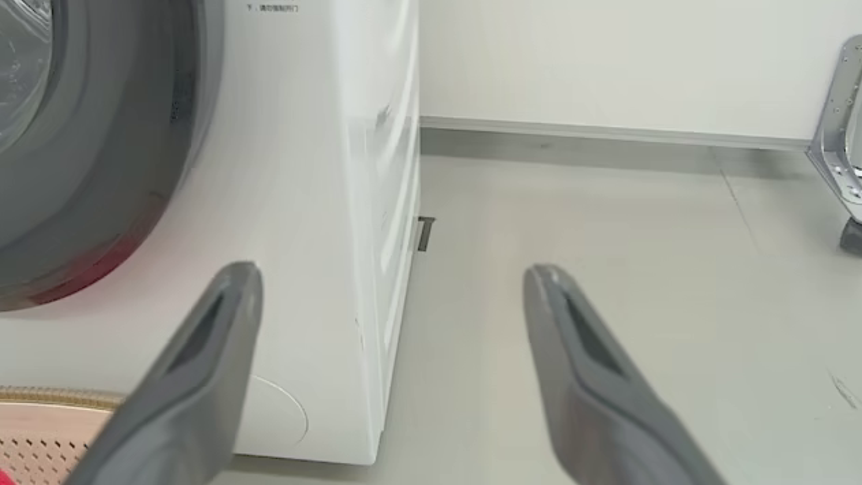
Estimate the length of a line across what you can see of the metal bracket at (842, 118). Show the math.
Actual size: about 20.5 cm
Opposite edges: (837, 62), (851, 217)
Apparent size = sqrt((851 - 837)^2 + (217 - 62)^2) = 156 px
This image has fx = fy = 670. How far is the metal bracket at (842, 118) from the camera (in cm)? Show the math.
Depth = focal length * actual size / apparent size = 670 * 20.5 / 156 = 88.0 cm
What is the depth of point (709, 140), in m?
0.957
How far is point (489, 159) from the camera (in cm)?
106.3
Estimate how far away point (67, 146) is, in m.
0.385
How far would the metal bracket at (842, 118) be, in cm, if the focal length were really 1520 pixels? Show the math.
Depth = focal length * actual size / apparent size = 1520 * 20.5 / 156 = 199.7 cm
